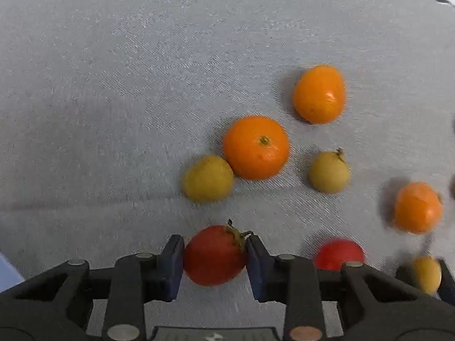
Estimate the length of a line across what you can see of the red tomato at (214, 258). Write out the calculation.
Actual span ~ 3.0 cm
Edge pixels: (212, 286), (218, 224)
Span in the image = sqrt((218 - 212)**2 + (286 - 224)**2) = 62 px
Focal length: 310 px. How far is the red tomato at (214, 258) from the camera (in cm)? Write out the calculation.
Distance from the camera = focal length * actual span / span in the image = 310 * 3.0 / 62 = 15.0 cm
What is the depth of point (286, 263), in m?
0.102
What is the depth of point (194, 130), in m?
0.188
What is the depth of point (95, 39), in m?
0.193
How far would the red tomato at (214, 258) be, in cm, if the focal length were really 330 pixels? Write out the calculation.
Distance from the camera = focal length * actual span / span in the image = 330 * 3.0 / 62 = 16.0 cm
